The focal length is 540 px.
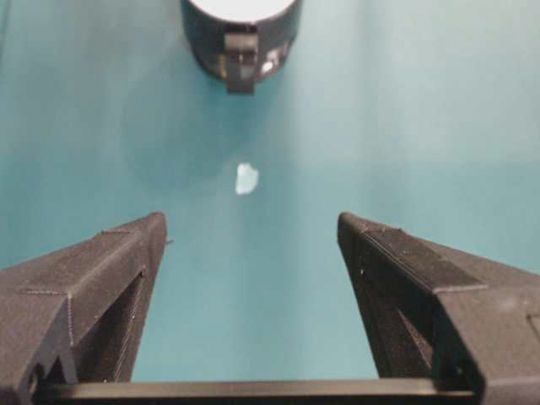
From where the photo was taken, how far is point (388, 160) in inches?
12.52

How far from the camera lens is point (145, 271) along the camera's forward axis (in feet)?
0.466

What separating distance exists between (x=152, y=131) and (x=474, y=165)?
19.3cm

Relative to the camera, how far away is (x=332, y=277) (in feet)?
0.969

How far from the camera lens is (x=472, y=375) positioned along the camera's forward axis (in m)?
0.083

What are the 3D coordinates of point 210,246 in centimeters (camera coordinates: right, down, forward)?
(-2.7, 2.6, 29.8)

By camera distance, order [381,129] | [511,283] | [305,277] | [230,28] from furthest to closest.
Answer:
[381,129] > [305,277] > [230,28] > [511,283]

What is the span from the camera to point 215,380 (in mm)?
277

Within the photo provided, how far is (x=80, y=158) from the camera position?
12.19 inches

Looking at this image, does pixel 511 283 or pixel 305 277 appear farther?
pixel 305 277

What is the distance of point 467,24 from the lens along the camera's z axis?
350mm

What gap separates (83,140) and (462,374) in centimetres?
27.1

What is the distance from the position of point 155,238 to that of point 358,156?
19.2cm

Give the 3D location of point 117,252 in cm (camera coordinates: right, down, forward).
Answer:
(-3.2, 1.2, 12.1)

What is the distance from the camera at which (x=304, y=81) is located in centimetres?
33.2

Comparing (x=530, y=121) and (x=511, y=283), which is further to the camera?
(x=530, y=121)

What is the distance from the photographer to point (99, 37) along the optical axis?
1.099 ft

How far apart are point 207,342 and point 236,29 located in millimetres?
162

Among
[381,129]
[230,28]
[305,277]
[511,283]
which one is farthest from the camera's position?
[381,129]

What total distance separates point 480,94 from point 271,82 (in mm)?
131

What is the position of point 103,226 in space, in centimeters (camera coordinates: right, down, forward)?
(-8.7, 1.5, 29.8)

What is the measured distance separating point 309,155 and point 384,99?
0.201ft

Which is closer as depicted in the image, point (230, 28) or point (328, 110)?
point (230, 28)
